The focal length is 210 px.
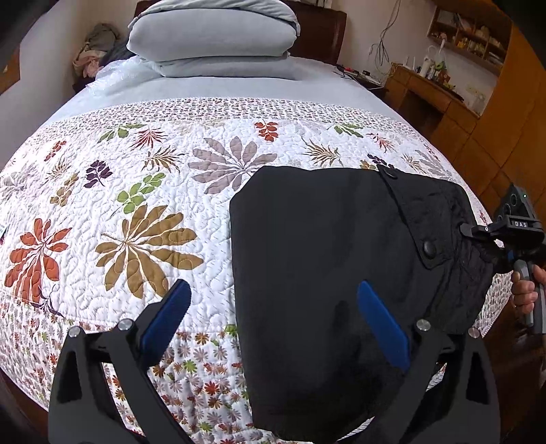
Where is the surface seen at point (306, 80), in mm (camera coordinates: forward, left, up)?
(795, -137, 679)

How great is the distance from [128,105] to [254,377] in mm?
730

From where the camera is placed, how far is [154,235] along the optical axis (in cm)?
21.8

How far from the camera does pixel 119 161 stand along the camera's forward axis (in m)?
0.289

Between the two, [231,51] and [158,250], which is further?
[231,51]

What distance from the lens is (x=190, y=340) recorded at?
159 millimetres

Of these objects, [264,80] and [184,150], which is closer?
[184,150]

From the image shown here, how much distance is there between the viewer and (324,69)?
1121 mm

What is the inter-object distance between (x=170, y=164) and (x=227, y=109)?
0.896 ft

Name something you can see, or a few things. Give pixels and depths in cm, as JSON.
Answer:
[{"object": "floral quilt", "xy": [137, 212], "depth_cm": 23.2}]

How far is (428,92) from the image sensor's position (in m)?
1.247

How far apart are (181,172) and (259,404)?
32.0 centimetres

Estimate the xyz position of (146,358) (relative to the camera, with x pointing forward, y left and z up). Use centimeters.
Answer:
(5.6, 5.0, -5.1)

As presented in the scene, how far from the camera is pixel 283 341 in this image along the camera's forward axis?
13.8cm

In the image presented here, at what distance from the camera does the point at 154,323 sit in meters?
0.070

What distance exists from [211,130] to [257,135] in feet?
0.332

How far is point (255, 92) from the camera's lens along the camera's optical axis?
23.31 inches

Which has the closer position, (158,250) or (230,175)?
(158,250)
